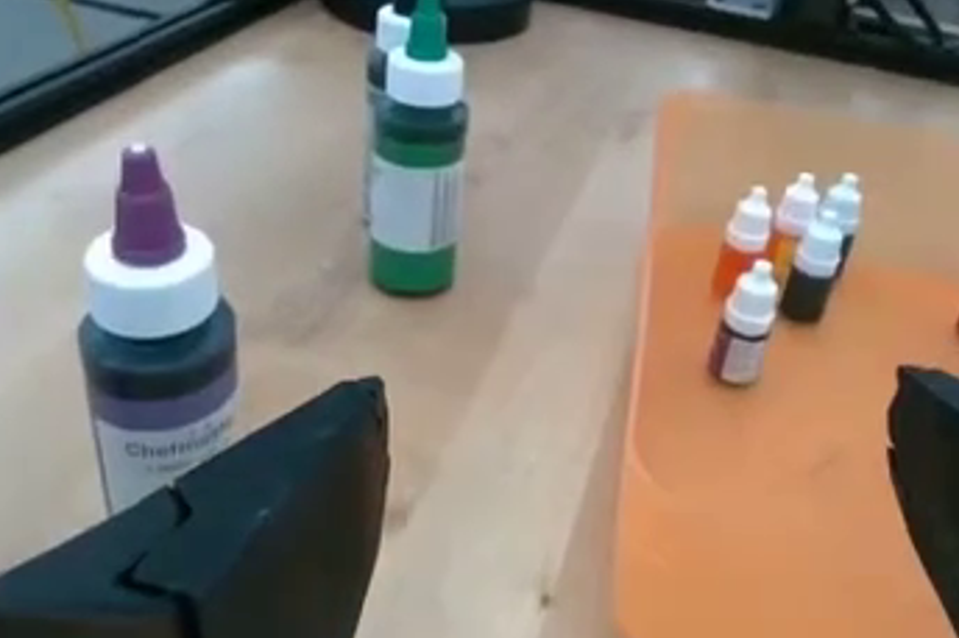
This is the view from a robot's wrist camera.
Sorting items by how far they are from the camera, farthest first, does the green bottle at (416, 160) come after the purple bottle at (160, 355)?
A) yes
B) no

B

If this photo were turned upside down, would the green bottle at (416, 160) show up to the left or right of the purple bottle at (160, 355)?
A) right
B) left

B

If a hand at the photo's centre reaches for the orange tray at (765, 536), does it go right or left?
A) right
B) left

A

To protect a centred gripper from the purple bottle at (160, 355), on which side should a bumper pad go, right or left?
A) left
B) right

A

